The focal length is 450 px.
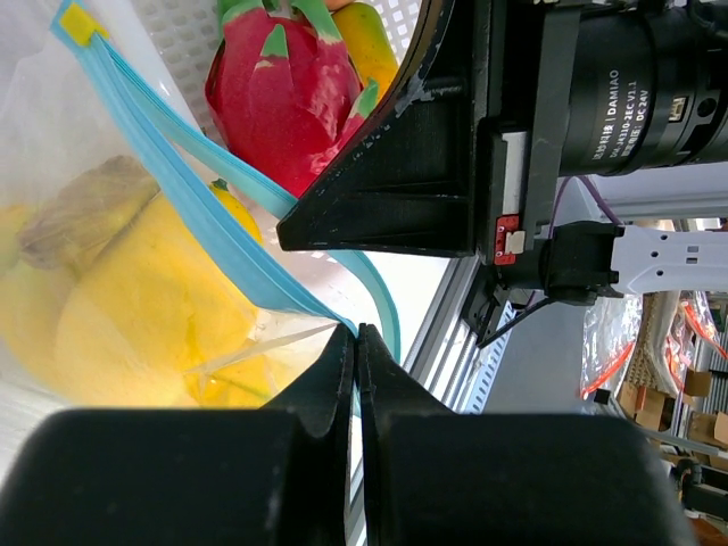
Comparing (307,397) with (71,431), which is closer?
(71,431)

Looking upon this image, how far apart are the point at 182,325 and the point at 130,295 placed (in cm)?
3.2

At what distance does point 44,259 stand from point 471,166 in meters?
0.225

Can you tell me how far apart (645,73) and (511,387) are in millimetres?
532

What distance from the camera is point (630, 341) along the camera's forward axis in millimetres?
960

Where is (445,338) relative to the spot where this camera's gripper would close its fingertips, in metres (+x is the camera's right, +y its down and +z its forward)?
(0.091, 0.049, 0.349)

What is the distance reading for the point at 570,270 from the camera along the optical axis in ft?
1.545

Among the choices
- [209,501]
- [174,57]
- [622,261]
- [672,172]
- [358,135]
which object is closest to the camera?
[209,501]

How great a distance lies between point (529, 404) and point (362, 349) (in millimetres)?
613

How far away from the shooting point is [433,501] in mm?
30

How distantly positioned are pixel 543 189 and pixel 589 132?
0.025m

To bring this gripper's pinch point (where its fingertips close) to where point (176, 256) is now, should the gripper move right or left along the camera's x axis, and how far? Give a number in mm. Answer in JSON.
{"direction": "left", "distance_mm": 99}

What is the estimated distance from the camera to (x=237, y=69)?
242 mm

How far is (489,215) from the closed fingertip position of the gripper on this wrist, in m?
0.060

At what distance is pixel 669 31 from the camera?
141mm

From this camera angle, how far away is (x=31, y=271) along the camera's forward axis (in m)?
0.231

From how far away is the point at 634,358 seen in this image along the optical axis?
43.92 inches

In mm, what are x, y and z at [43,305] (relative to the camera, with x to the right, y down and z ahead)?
(-172, 15, 235)

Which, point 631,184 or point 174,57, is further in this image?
point 631,184

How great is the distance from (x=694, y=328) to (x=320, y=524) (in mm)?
1396

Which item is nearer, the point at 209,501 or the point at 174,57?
the point at 209,501

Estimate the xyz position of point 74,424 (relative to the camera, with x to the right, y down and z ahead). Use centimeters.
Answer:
(-2.2, 1.1, 3.2)

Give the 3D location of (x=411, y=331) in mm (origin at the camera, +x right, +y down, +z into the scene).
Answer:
(47, 56, 459)

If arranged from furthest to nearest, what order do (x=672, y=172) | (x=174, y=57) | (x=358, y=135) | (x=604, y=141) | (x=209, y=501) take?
(x=672, y=172), (x=174, y=57), (x=358, y=135), (x=604, y=141), (x=209, y=501)

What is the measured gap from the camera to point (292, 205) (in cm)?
18.7

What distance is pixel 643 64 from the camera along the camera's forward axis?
140 millimetres

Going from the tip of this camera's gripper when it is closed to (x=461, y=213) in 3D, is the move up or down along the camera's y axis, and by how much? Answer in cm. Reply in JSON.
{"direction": "up", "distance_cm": 4.4}
